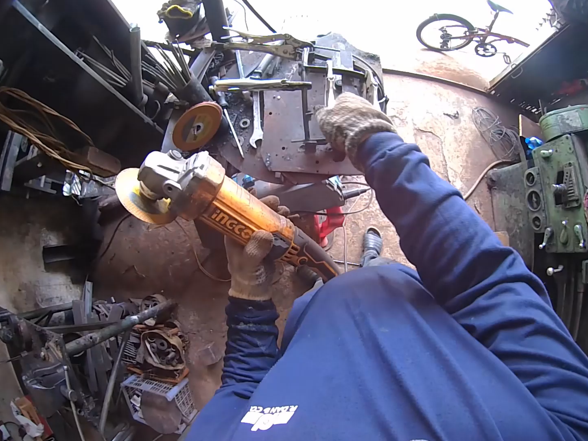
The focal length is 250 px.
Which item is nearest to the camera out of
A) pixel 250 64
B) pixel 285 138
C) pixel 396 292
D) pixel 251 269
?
pixel 396 292

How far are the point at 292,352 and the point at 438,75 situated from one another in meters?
2.032

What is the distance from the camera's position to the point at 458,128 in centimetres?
137.3

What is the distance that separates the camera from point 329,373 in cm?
22.2

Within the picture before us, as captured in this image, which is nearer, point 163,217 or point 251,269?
point 163,217

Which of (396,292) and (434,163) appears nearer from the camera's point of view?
(396,292)

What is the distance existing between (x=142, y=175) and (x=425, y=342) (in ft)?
1.135

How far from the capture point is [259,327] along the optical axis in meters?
0.352

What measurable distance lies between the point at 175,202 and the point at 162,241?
1325 mm

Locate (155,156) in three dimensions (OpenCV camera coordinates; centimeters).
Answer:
(-16.5, -7.8, 25.9)

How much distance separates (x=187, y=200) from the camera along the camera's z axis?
264 mm

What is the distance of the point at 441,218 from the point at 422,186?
39mm

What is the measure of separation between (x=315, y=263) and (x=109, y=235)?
1.712m

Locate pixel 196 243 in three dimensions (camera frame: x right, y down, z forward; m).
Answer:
(-0.568, 0.125, 1.376)

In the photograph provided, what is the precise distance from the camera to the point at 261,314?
14.05 inches

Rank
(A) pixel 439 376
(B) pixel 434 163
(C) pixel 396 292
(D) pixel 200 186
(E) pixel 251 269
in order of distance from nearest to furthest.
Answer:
(A) pixel 439 376, (D) pixel 200 186, (C) pixel 396 292, (E) pixel 251 269, (B) pixel 434 163

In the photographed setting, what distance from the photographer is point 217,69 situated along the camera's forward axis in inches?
23.89

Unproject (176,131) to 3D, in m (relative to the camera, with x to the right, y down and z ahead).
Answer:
(-0.222, -0.169, 0.414)

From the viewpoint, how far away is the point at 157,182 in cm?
25.0

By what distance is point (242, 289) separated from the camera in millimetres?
351

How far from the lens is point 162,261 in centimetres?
136.6

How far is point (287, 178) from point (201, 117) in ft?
0.727
